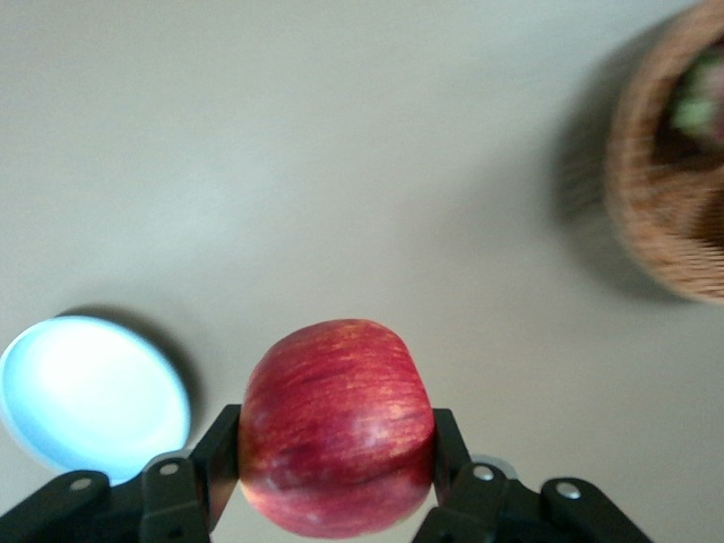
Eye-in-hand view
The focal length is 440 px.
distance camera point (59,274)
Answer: approx. 43.1cm
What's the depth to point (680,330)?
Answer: approx. 41.7cm
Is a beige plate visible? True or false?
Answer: false
